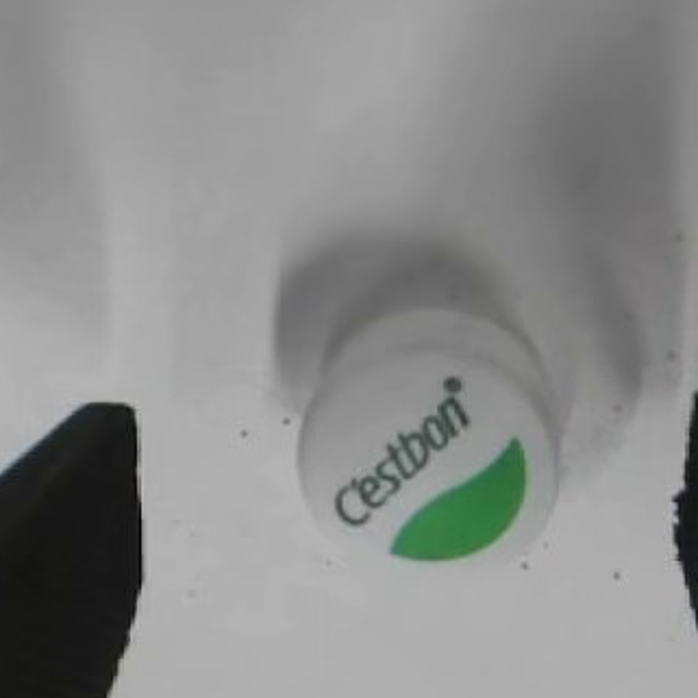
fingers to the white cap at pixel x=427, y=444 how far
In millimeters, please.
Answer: 7 mm
